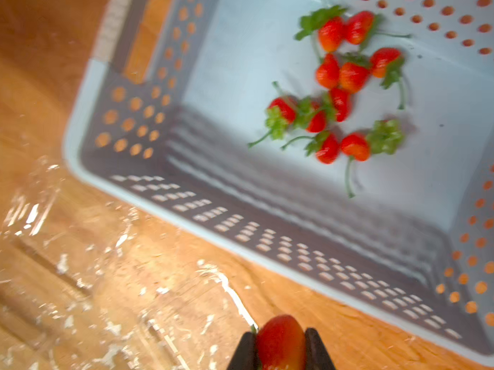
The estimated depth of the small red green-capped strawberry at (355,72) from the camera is 200 mm.
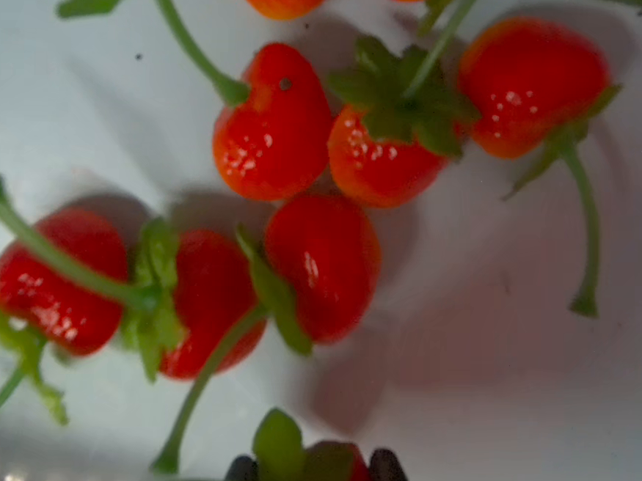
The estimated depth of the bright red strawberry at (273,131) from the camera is 87 mm.
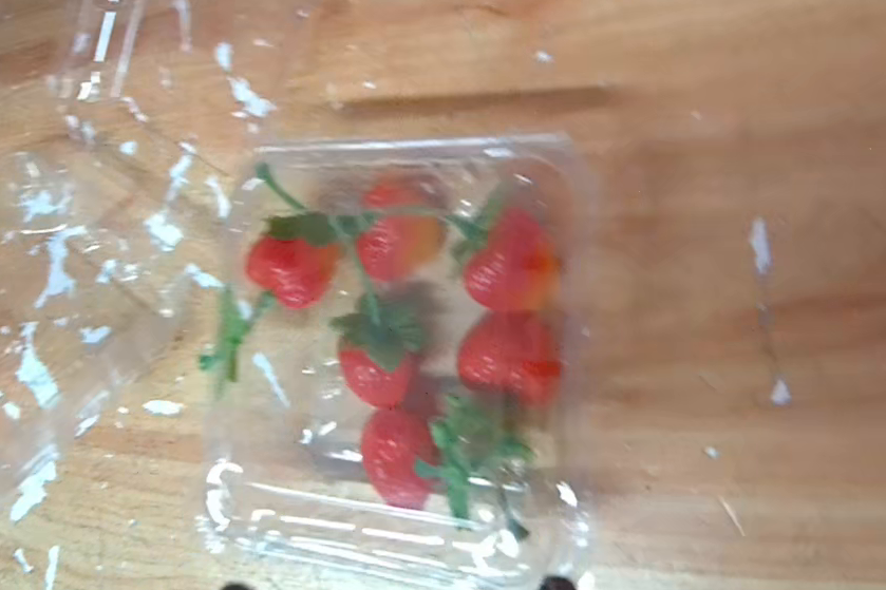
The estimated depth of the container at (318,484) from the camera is 216 mm.
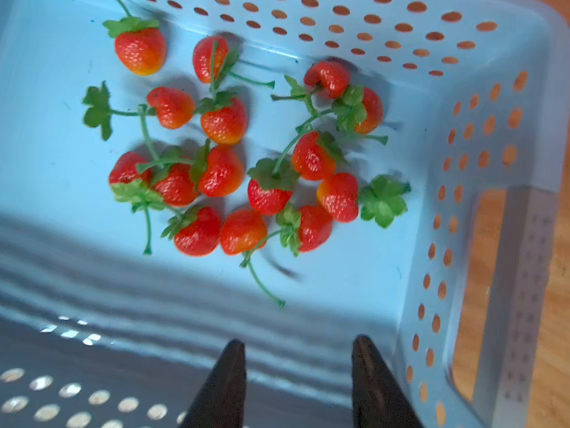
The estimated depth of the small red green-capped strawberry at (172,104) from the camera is 188 mm.
